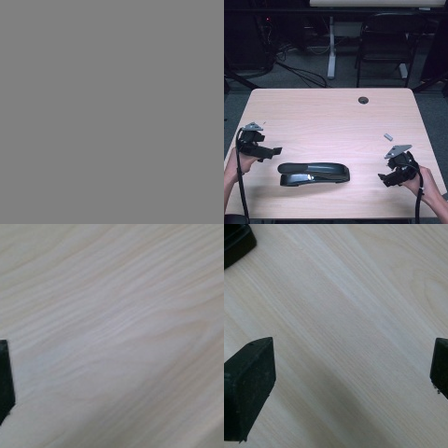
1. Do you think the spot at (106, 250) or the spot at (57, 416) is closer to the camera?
The spot at (57, 416)
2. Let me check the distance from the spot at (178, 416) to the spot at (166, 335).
2.4 inches
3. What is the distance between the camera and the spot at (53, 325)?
7.8 inches
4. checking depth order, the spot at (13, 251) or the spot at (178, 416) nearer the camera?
The spot at (178, 416)
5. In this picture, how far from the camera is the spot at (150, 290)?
8.7 inches
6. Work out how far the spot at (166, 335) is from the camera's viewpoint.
8.0 inches
